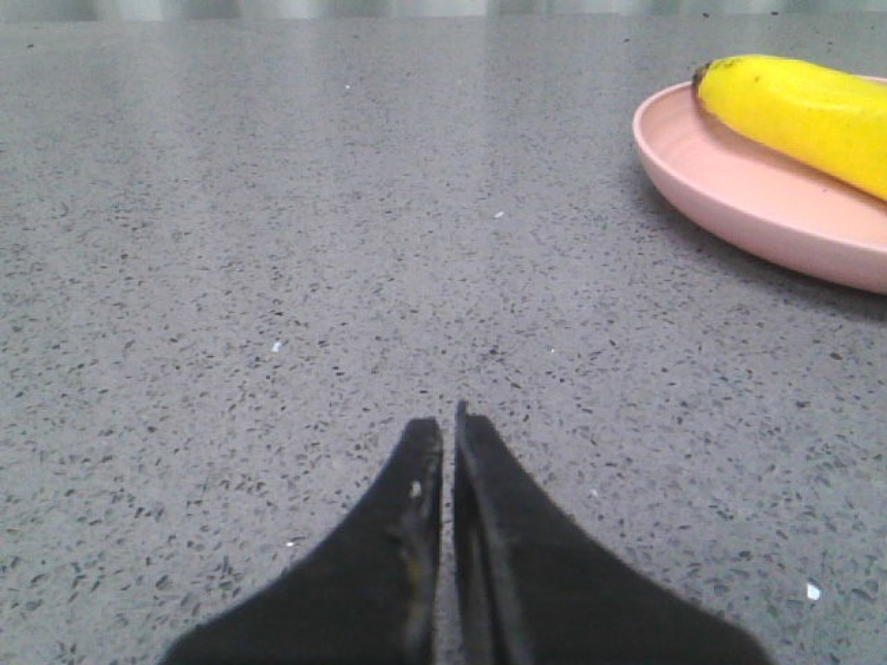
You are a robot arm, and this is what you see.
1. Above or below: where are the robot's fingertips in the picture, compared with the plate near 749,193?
below
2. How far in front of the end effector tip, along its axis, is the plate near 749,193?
0.197 metres
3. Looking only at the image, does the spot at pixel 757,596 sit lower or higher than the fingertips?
lower
